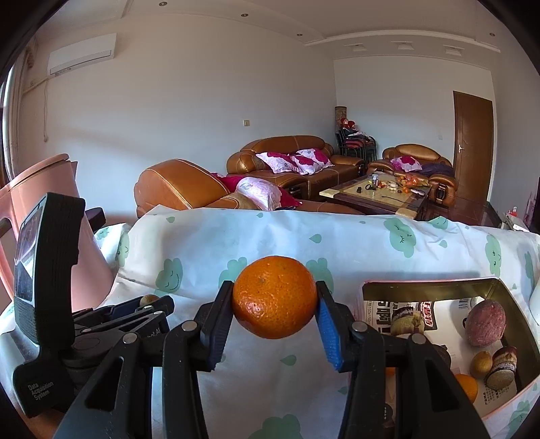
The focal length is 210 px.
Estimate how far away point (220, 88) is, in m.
2.07
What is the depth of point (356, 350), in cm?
6.1
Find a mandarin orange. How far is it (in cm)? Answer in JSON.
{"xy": [274, 296], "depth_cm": 9.1}
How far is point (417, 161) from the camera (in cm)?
270.8
